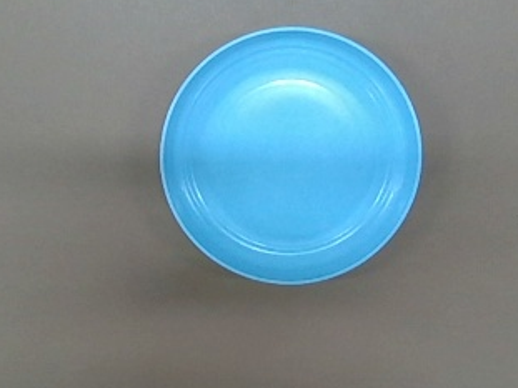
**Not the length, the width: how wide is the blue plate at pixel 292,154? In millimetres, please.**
197 mm

